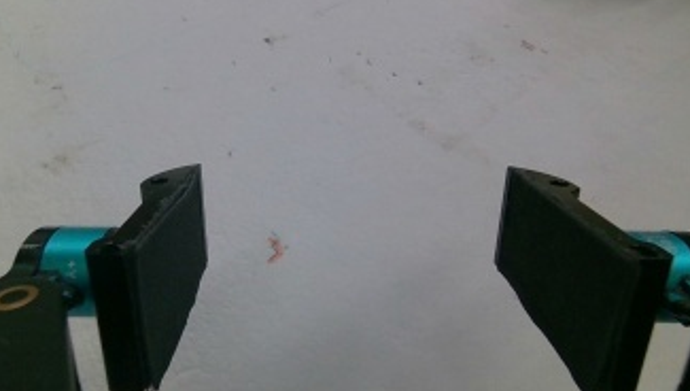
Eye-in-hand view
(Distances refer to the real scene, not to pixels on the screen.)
Q: Calculate the distance from point (553, 343) to point (650, 145).
A: 176 mm.
Q: Calculate the distance from point (442, 147) to point (599, 311).
A: 141 mm.
Q: Calculate the distance from point (357, 264) to point (270, 15).
A: 180 mm.
Q: If I'm looking through this camera, how far away is point (298, 383)?
A: 140 mm.
